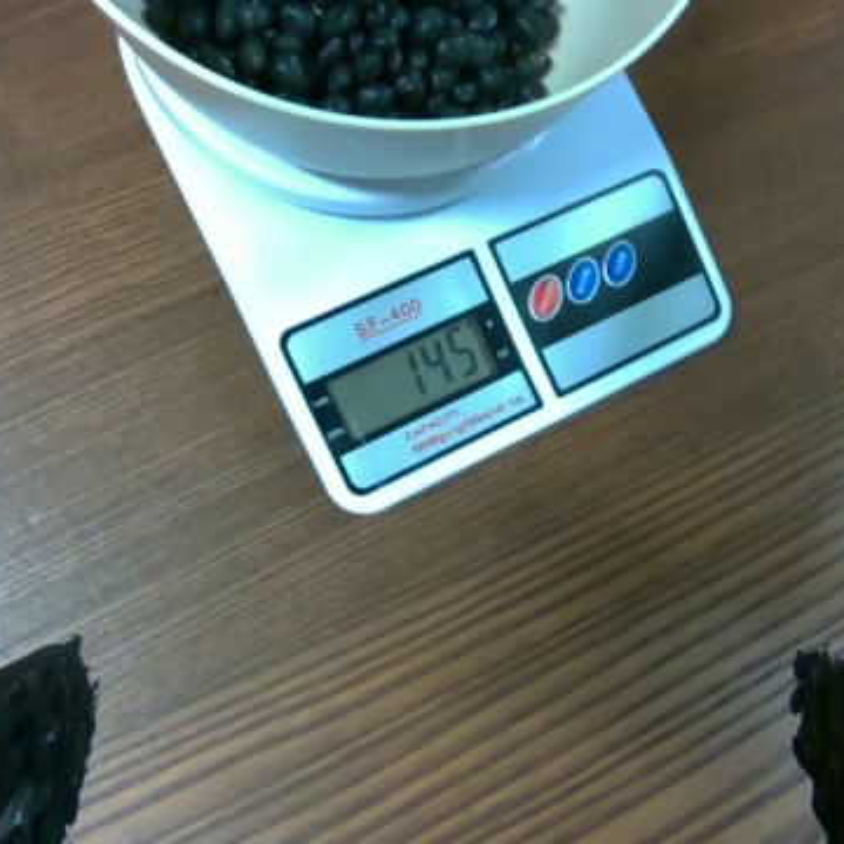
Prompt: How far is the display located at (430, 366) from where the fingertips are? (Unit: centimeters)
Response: 15.5cm

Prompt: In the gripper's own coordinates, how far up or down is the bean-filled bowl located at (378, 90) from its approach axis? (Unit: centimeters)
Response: 6.3cm up

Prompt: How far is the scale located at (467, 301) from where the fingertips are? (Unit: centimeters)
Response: 16.5cm

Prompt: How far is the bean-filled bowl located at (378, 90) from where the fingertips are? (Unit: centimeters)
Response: 16.8cm

